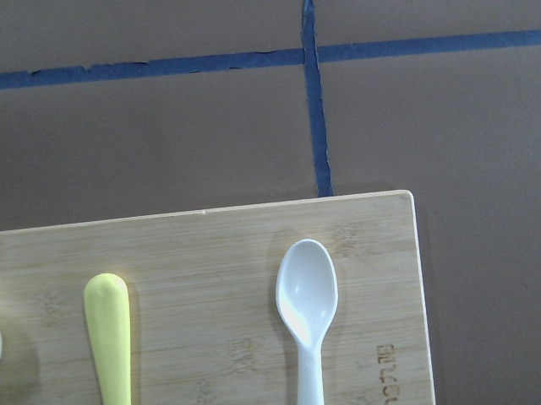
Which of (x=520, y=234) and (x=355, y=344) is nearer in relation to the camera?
(x=355, y=344)

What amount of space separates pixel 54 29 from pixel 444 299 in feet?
0.930

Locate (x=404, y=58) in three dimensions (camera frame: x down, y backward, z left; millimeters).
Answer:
(-90, -241, -82)

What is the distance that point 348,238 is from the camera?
222mm

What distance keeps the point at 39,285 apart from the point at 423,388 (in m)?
0.221

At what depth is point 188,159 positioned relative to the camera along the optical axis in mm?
233

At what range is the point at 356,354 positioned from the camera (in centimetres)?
22.0

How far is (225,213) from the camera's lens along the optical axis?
0.219 metres

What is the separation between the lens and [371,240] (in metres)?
0.223

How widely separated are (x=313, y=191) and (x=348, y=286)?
0.059 meters

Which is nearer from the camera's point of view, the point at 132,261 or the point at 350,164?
the point at 132,261

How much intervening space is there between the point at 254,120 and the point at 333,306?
0.385 ft

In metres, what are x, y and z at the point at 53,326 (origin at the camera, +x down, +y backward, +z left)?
(0.066, -0.211, 0.117)

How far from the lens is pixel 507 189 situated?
24.3 cm

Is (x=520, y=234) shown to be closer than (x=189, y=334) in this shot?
No

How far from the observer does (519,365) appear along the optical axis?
0.241 meters

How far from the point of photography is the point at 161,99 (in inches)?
9.18

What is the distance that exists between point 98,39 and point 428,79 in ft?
0.656

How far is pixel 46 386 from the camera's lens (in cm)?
21.0

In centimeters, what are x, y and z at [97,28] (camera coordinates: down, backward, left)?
(-10.5, -23.2, 10.3)

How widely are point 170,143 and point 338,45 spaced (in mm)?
118
